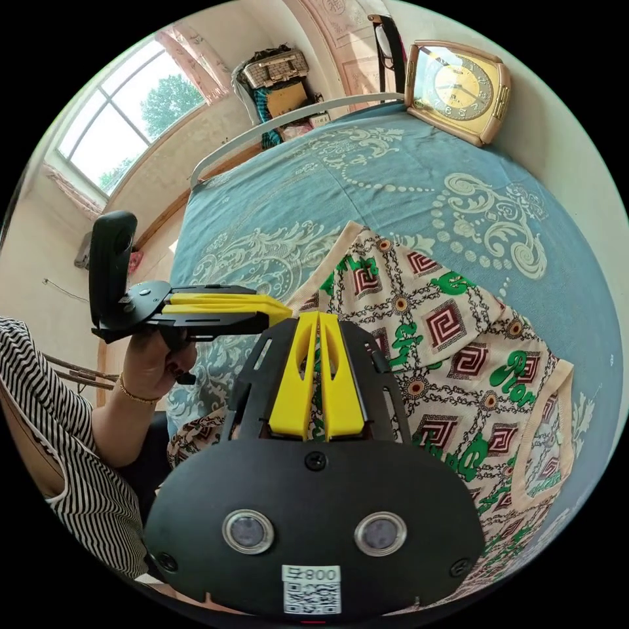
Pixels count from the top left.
Prompt: At what distance from the camera does pixel <175, 211> appear (centimetres)?
Response: roughly 233.4cm

Prompt: Using depth, how far is pixel <342, 296> from pixel <327, 255> (centimetres)?
Response: roughly 7.3cm

Prompt: Along the viewing direction, how far away is pixel <392, 251> (centimetres)?
Response: roughly 24.9cm

Prompt: Hey, which is nearer the camera, pixel <327, 255> or pixel <345, 419>?
Response: pixel <345, 419>

Prompt: what is distance of pixel <393, 360> to the camera
Give it in centimetres.
Response: roughly 20.3cm

Prompt: Give me the range from the camera to pixel <337, 247>. Give it in centimetres.
Response: roughly 27.0cm

